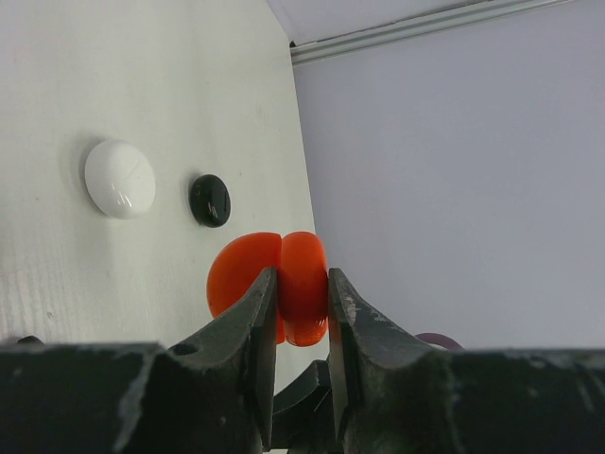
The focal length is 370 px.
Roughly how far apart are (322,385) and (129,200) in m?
0.17

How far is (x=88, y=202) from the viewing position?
8.38 inches

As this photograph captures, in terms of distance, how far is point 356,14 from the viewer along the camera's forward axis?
2.492ft

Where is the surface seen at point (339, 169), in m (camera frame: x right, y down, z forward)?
(0.073, -0.133, 0.872)

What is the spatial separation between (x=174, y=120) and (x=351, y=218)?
0.60m

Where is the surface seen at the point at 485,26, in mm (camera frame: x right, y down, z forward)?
(375, -422, 773)

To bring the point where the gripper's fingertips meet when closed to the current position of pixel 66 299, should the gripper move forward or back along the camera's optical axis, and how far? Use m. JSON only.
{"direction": "forward", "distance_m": 0.041}

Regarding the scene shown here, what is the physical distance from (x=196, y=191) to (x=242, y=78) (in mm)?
244

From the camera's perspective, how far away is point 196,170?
0.34 meters

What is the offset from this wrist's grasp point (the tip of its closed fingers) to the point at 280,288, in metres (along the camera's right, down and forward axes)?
(-0.008, 0.004, -0.008)

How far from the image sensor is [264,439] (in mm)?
99

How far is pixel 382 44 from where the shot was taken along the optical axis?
0.83 meters

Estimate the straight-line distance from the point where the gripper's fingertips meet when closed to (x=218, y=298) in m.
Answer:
0.04

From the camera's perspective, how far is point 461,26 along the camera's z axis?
30.91 inches

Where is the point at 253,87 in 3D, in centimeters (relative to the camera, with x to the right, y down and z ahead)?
(-8.0, -20.2, 53.7)

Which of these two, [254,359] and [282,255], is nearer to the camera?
[254,359]

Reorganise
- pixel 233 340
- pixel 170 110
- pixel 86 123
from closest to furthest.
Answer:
1. pixel 233 340
2. pixel 86 123
3. pixel 170 110

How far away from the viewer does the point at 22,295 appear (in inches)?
6.61

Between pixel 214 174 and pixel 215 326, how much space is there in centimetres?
30.6

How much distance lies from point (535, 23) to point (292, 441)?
890 millimetres

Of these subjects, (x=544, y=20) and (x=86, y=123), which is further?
(x=544, y=20)

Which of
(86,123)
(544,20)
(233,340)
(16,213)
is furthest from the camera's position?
(544,20)

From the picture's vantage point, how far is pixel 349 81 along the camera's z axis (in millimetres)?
853

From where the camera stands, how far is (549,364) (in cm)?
3.4

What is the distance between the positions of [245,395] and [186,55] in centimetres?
35.8

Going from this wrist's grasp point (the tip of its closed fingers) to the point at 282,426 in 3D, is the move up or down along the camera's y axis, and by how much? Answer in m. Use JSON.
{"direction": "down", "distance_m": 0.126}

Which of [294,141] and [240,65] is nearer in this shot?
[240,65]
